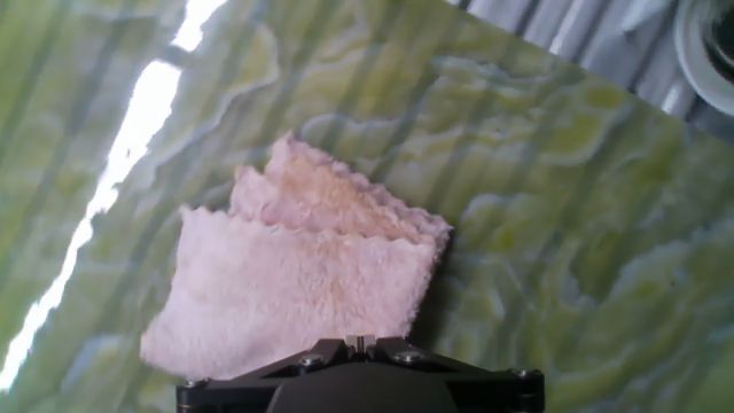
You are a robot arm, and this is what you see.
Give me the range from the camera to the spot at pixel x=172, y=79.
34.7 cm from the camera.
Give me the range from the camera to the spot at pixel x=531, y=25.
33.3 cm from the camera.
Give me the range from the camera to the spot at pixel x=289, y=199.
32.5 cm from the camera.
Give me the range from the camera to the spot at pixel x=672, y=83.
32.8 cm from the camera.
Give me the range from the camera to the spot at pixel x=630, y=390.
33.6 cm from the camera.
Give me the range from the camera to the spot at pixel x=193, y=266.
33.7 cm from the camera.
